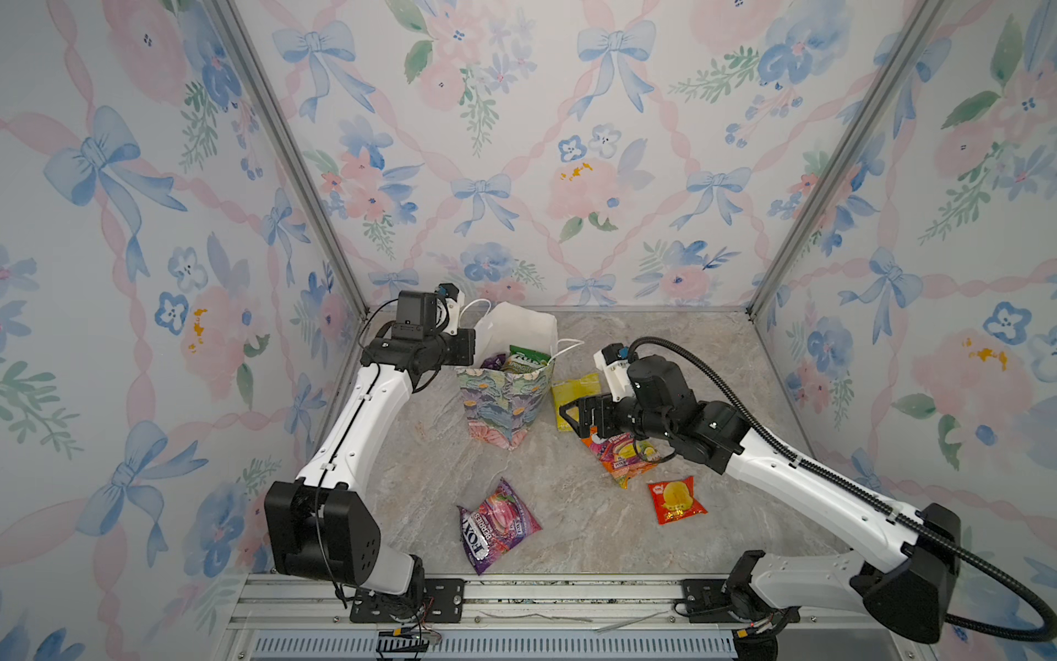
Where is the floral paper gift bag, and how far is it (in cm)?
(501, 408), 84.6 cm
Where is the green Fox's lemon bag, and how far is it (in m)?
(519, 358), 0.962 m
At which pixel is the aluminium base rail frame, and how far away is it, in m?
(500, 619), 0.741 m
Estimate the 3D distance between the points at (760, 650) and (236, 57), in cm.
140.1
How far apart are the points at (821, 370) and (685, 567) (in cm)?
57.8
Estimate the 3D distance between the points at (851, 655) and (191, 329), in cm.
122.5
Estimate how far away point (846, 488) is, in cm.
44.8
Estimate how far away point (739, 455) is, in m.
0.495
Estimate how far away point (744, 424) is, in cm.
52.1
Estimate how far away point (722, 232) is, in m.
1.067
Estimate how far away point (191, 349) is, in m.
0.632
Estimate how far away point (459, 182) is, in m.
0.970
